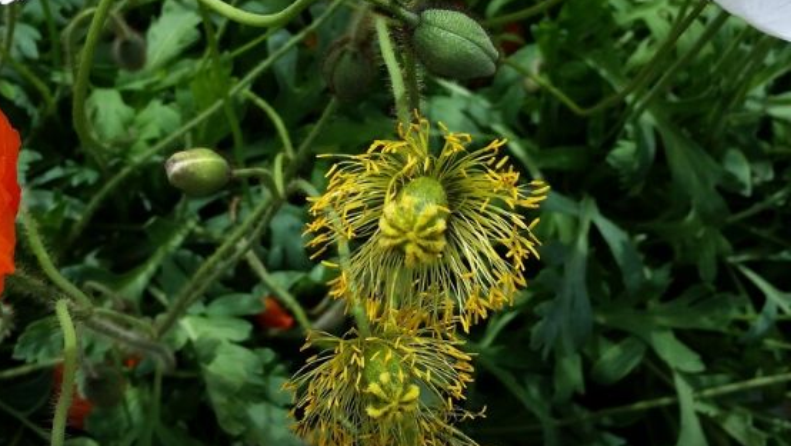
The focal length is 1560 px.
> What distance separates the green seed pod at (453, 45) from the camera in centimeters?
30.1 centimetres
> how far is it the yellow stamen cluster at (429, 225) to the green seed pod at (453, 45)
Use centimeters.
3.6 centimetres
> Which is closest to the camera between the spot at pixel (571, 285) and the spot at pixel (186, 166)?
The spot at pixel (186, 166)
> camera to the yellow stamen cluster at (429, 225) distance pls
Use centimeters.
28.7 centimetres
> In this picture, how far from the camera is the spot at pixel (421, 26) in centimeters?
30.6 centimetres
> What's the range from the camera to the spot at pixel (633, 133) in centimeters?
44.1 centimetres
> I'd like to know the distance between the spot at pixel (633, 133) and the spot at pixel (571, 285). Use centimeters.
5.2 centimetres
